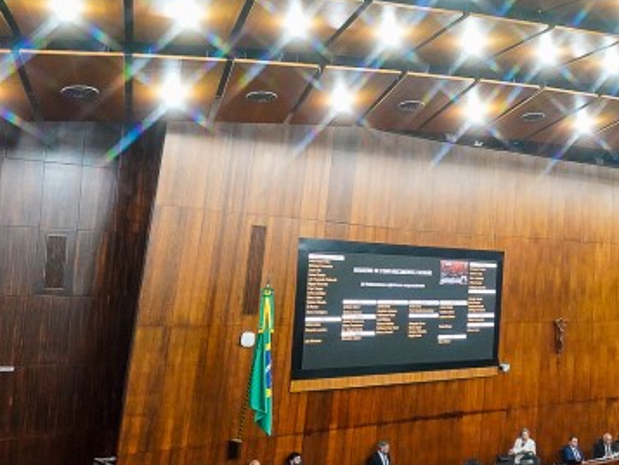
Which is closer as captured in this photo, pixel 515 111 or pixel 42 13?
pixel 42 13

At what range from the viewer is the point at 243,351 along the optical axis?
11841 mm

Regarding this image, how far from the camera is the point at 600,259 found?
49.8ft

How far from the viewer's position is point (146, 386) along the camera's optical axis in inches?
442

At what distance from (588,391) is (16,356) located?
9.04 metres

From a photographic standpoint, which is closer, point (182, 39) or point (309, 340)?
point (182, 39)

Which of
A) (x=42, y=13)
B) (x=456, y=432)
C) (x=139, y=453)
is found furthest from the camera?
(x=456, y=432)

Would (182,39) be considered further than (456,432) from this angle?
No

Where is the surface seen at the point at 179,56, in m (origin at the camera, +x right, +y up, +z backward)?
(-1.26, 1.78, -9.46)

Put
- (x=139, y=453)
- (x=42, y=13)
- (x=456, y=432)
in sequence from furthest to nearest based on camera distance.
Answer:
(x=456, y=432), (x=139, y=453), (x=42, y=13)

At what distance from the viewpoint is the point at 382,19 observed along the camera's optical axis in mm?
8885

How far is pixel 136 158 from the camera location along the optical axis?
39.9ft

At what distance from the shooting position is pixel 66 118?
1145cm

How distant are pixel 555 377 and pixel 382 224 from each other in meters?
4.22

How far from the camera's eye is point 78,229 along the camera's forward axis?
11840mm

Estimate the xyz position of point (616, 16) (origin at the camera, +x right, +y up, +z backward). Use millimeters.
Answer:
(3226, 2289, -8922)

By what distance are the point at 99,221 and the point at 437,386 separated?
5.36m

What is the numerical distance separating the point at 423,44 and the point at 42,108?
14.9 ft

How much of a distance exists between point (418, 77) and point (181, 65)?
2.70 meters

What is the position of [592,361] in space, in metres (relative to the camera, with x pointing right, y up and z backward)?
(4.98, -2.28, -14.81)

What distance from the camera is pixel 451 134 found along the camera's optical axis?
13.5 meters

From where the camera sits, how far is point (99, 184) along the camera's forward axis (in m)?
12.0

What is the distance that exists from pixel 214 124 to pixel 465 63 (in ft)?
11.6
